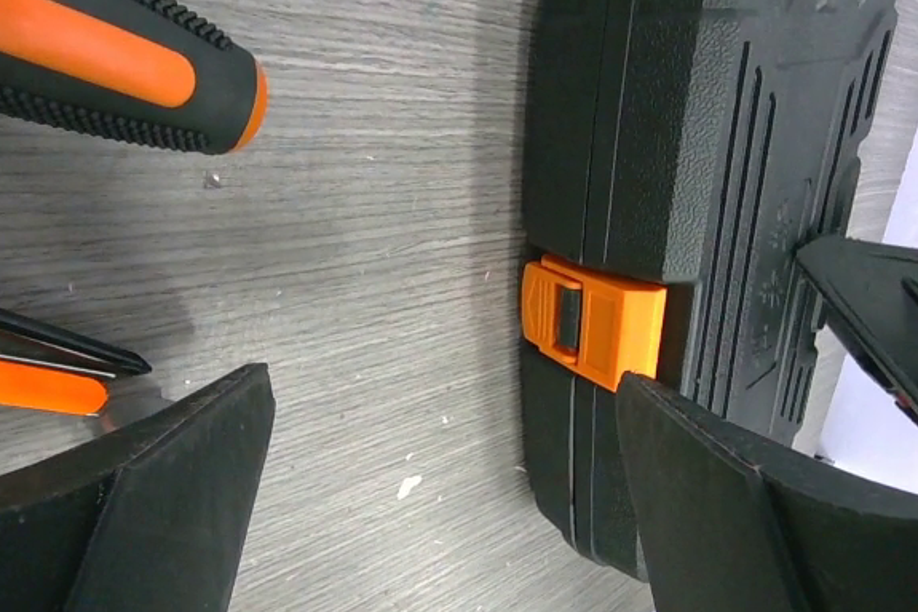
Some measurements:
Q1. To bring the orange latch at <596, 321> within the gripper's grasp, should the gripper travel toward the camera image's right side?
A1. yes

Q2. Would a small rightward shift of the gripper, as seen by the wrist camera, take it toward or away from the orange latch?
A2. toward

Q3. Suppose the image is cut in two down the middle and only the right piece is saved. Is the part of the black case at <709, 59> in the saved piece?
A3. yes

